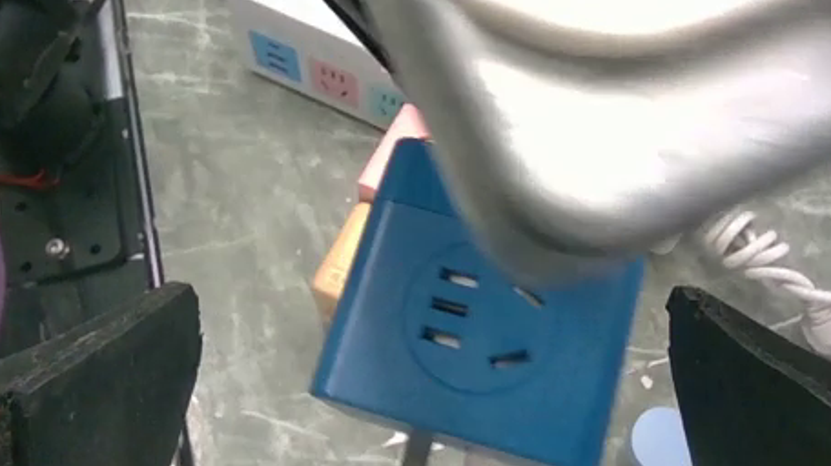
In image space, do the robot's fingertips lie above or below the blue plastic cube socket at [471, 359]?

above

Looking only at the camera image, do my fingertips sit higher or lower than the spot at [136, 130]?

lower

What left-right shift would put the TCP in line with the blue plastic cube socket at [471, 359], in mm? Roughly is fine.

8 to the right

